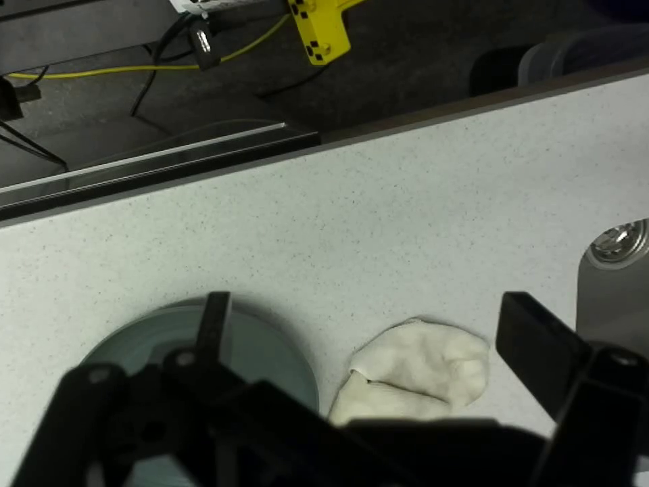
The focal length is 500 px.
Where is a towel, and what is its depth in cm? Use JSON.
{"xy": [418, 369], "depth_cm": 53.3}
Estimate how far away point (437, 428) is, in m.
0.095
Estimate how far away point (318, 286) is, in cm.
49.4
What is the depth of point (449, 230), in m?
0.490
